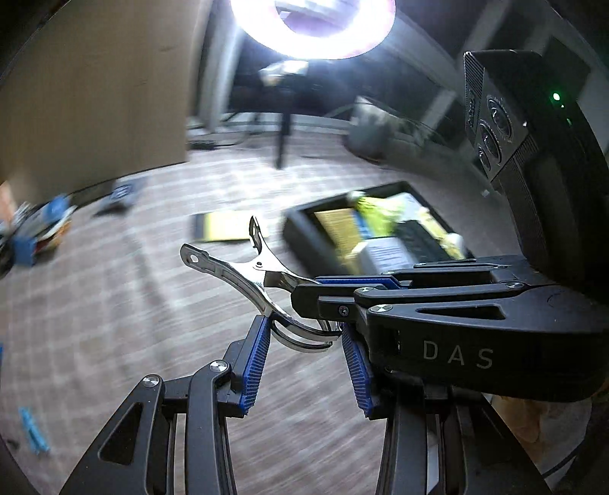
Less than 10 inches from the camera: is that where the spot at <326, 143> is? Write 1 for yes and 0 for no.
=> 0
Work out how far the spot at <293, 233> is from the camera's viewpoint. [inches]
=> 12.2 inches
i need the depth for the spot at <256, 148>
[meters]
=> 0.467 meters
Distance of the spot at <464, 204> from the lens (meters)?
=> 0.703 meters
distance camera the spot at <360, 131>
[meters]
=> 0.547 meters
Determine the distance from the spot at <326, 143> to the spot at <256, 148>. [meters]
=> 0.211 meters
